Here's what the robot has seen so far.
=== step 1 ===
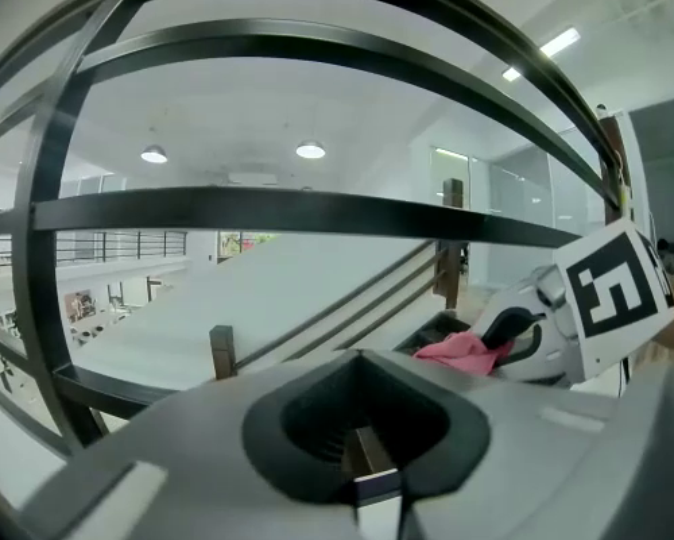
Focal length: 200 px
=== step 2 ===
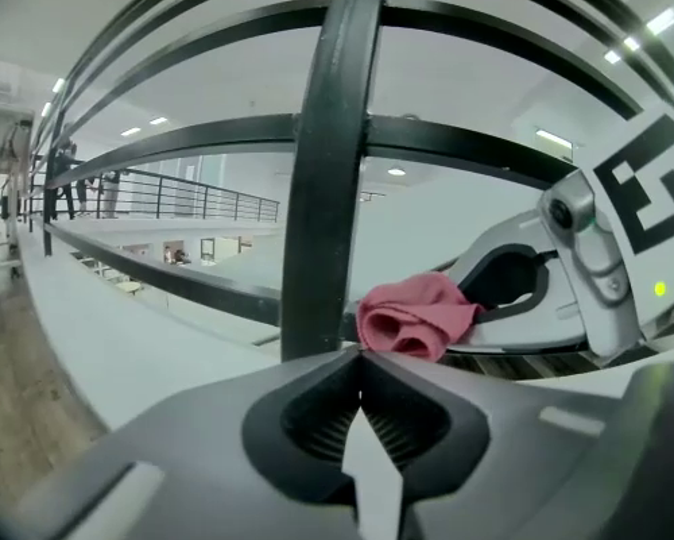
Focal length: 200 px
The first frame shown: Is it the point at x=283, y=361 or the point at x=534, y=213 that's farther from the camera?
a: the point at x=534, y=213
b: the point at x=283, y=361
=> a
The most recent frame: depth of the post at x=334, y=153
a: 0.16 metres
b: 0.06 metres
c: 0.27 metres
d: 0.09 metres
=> a
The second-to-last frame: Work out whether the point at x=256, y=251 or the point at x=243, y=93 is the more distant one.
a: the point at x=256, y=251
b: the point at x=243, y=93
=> b
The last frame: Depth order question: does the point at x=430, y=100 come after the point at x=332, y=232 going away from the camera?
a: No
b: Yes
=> b
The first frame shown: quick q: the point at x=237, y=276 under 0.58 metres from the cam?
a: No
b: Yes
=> a
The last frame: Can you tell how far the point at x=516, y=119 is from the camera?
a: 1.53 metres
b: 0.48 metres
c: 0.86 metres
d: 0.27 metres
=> a
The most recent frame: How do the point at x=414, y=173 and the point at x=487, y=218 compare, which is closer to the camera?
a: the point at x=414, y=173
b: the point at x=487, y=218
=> b
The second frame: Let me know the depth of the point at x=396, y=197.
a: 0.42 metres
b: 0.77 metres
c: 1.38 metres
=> c
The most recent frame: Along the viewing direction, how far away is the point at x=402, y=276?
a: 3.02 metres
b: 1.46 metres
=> b
